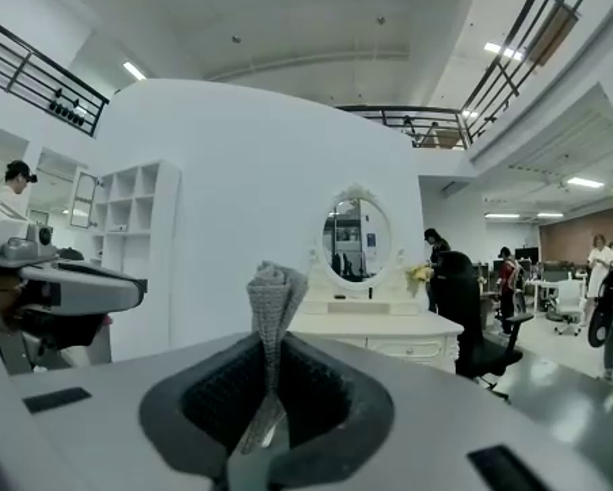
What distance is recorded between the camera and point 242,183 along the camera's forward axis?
152.8 cm

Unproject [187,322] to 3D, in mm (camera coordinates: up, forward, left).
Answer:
(-651, 1481, 962)

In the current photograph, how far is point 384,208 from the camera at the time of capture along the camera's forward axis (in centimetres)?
139.9

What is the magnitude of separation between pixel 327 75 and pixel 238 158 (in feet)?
12.411

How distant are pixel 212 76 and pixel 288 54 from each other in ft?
6.064

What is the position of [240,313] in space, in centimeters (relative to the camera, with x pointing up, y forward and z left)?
(-51.6, 144.2, 47.9)

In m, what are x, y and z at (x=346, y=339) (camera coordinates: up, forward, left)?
(-0.444, 0.935, -0.194)

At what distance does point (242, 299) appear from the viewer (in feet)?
4.758

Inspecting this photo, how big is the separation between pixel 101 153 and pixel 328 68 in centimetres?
445.7

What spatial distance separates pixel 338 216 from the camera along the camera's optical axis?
145.2 centimetres

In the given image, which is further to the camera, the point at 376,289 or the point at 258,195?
the point at 258,195

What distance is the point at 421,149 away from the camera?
3.041 m

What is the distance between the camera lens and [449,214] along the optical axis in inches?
146.51

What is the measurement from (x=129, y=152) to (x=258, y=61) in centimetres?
348.6

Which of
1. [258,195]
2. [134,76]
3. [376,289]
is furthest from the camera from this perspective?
[134,76]

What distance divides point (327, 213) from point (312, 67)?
4.077 meters

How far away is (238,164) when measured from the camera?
5.081ft

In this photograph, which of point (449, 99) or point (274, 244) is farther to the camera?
point (449, 99)

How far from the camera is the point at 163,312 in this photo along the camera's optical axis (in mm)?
1446

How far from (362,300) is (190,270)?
132.0 centimetres

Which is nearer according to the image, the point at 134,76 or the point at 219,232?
the point at 219,232

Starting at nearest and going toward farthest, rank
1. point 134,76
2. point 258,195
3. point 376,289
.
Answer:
1. point 376,289
2. point 258,195
3. point 134,76

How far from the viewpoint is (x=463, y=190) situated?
366.7cm
